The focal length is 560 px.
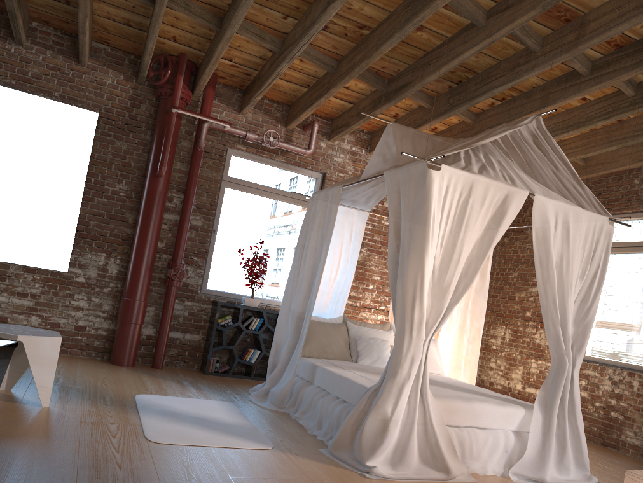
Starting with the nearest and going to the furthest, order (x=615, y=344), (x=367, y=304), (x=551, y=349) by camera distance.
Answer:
1. (x=551, y=349)
2. (x=615, y=344)
3. (x=367, y=304)

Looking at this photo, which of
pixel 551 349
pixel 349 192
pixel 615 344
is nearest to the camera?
pixel 551 349

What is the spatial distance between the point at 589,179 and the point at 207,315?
16.5ft

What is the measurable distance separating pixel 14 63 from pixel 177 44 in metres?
1.66

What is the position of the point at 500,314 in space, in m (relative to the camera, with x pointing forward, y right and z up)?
(7.96, 2.61, -1.06)

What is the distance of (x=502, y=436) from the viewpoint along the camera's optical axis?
4080 mm

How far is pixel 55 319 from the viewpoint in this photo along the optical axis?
609cm

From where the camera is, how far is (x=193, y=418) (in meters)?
4.17

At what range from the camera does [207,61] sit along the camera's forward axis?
5.90m

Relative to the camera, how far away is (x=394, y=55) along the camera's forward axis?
18.0 ft

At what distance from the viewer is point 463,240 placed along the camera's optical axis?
12.6ft

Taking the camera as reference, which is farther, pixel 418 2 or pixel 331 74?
pixel 331 74

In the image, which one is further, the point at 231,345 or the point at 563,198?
the point at 231,345

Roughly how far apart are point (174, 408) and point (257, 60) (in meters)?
3.66

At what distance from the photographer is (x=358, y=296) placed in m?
7.44

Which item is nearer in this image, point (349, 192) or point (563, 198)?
point (563, 198)

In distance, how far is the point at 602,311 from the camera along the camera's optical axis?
21.2ft

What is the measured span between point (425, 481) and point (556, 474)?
1.25 metres

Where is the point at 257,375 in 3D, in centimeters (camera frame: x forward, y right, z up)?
(672, -77, -162)

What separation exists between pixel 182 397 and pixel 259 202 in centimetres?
288

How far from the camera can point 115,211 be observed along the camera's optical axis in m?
6.37

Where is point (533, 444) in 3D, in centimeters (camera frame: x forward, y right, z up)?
(405, 161, -153)

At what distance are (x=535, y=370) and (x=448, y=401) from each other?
3681 mm
